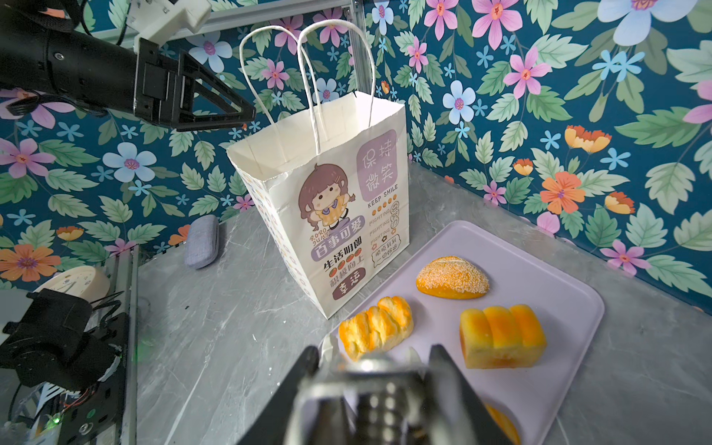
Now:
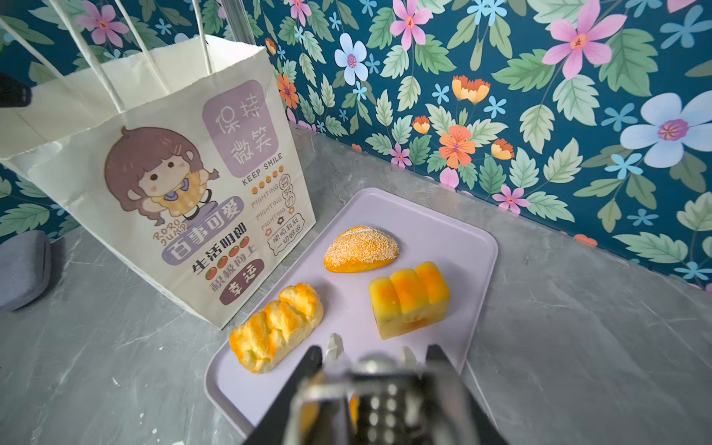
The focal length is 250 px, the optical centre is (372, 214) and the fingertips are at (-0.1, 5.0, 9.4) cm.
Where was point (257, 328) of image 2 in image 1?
[362, 325]
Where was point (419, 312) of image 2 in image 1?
[510, 351]
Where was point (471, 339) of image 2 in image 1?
[564, 396]
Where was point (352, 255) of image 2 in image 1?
[444, 282]
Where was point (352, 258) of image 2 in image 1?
[444, 284]
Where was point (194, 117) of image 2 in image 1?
[352, 157]
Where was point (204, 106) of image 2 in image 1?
[359, 149]
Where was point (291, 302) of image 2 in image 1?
[389, 311]
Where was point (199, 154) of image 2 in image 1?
[348, 182]
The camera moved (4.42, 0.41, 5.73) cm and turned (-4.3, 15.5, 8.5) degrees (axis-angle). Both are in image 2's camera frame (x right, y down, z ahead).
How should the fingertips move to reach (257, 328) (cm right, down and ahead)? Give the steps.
Same point in image 1: (362, 325)
Lens distortion: small
With the camera's turn undone = (362, 325) rotated by (4.3, -15.5, -8.5) degrees = (309, 312)
Disparity in x = 309 − 257 = 52 px
Pixels from centre = 309 − 372 = -63 px
Depth = (focal length × move right − pixels from centre × move ahead) / disparity = (250 × 4.42 − (-63) × 5.73) / 52 = (1105 − (-360.99)) / 52 = 1465.99 / 52 = 28.2 cm
Right of the camera ≈ -13.0 cm
Down from the camera ≈ 12.0 cm
From the fingertips = (right, down, depth) − fingertips = (-13.0, 12.0, 28.2) − (-0.1, 5.0, 9.4) = (-12.9, 7.0, 18.8) cm
Between the fingers? no
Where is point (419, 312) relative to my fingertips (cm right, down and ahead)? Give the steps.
Same point in image 1: (510, 351)
Lens distortion: small
With the camera's turn undone = (510, 351) rotated by (4.3, -15.5, -8.5) degrees = (443, 301)
Disparity in x = 443 − 419 = 24 px
Pixels from centre = 443 − 372 = 71 px
Depth = (focal length × move right − pixels from centre × move ahead) / disparity = (250 × 4.42 − 71 × 5.73) / 24 = (1105 − 406.83) / 24 = 698.17 / 24 = 29.1 cm
Right of the camera ≈ 5.5 cm
Down from the camera ≈ 10.7 cm
From the fingertips = (right, down, depth) − fingertips = (5.5, 10.7, 29.1) − (-0.1, 5.0, 9.4) = (5.6, 5.7, 19.7) cm
Between the fingers? no
